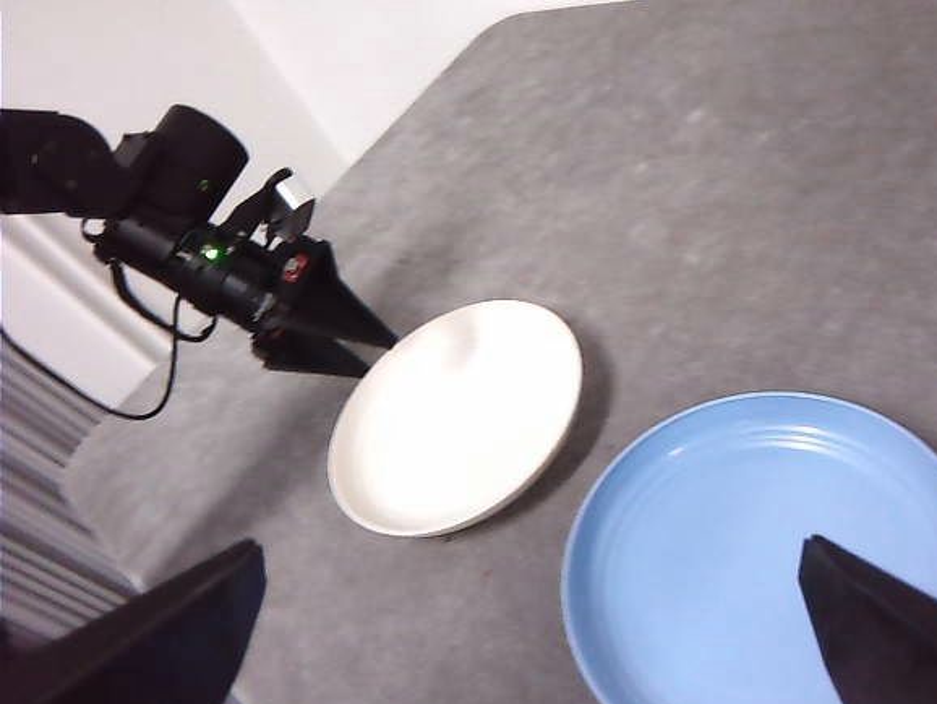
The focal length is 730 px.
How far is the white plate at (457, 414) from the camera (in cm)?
50.2
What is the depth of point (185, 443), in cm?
67.6
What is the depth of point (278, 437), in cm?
62.3
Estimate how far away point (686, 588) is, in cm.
38.2
